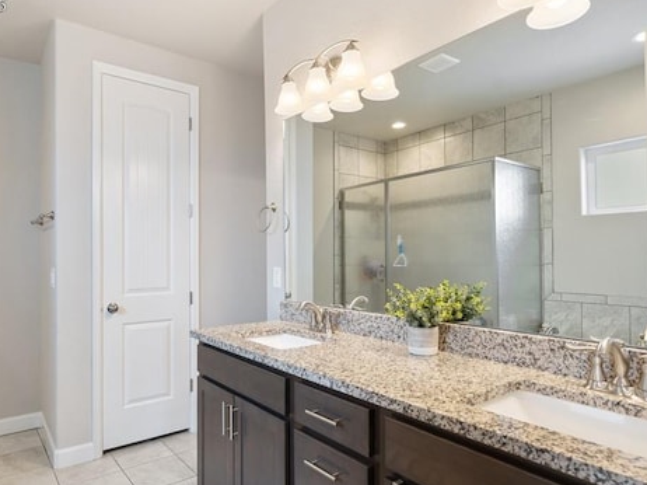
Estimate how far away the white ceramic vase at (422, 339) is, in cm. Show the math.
Opposite edges: (406, 341), (439, 341)
Actual size ≈ 12.0 cm
Size in the image = 439 - 406 = 33 px
Focal length ≈ 420 px
Distance = focal length * actual size / size in the image = 420 * 12.0 / 33 = 152.7 cm
